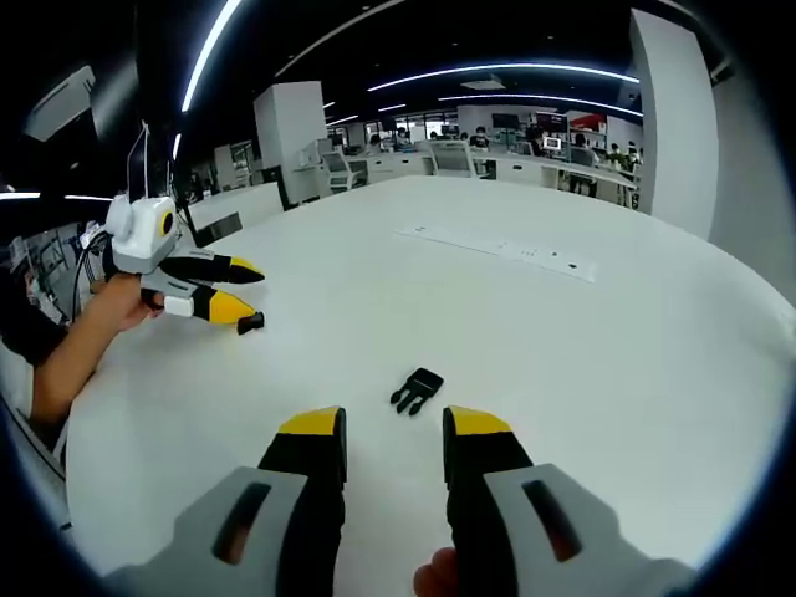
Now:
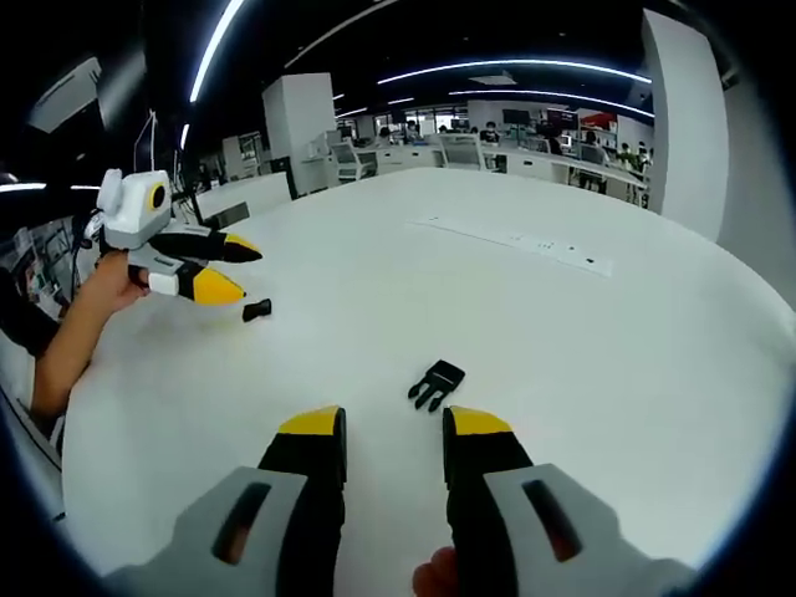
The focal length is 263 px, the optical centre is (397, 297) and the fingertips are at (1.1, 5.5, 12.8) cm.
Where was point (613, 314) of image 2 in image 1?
[596, 318]
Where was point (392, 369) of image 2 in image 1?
[380, 376]
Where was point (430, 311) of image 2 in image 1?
[414, 321]
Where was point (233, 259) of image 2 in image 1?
[237, 280]
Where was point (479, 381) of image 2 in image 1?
[458, 386]
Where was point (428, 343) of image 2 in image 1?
[414, 351]
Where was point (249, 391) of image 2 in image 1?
[246, 398]
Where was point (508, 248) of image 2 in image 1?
[491, 255]
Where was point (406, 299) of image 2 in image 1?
[391, 309]
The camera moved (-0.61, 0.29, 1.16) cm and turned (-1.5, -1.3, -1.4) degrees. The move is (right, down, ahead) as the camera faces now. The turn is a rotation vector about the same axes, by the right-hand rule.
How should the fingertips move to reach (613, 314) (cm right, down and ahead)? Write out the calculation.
Same point in image 1: (596, 318)
Lens distortion: too large to triangulate
Depth ≈ 17.3 cm
Right of the camera ≈ 19.1 cm
Down from the camera ≈ 1.5 cm
Offset = (right, down, depth) − fingertips = (19.1, 1.5, 17.3) − (1.1, 5.5, 12.8) = (18.0, -4.0, 4.5) cm
Would the fingertips close on that exact spot? no
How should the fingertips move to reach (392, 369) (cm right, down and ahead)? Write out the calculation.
Same point in image 1: (380, 376)
Lens distortion: small
Corrected for the turn = (380, 376) rotated by (1.5, 1.3, 1.4) degrees = (384, 368)
Shift in x = 384 − 392 = -8 px, too small to triangulate
Depth ≈ 16.0 cm
Right of the camera = (x − centre x) × depth / focal length = (392 − 397) × 16.0 / 263 = -0.3 cm
Down from the camera = (y − centre y) × depth / focal length = (369 − 297) × 16.0 / 263 = 4.4 cm
Offset = (right, down, depth) − fingertips = (-0.3, 4.4, 16.0) − (1.1, 5.5, 12.8) = (-1.4, -1.1, 3.2) cm
Would the fingertips close on that exact spot? no
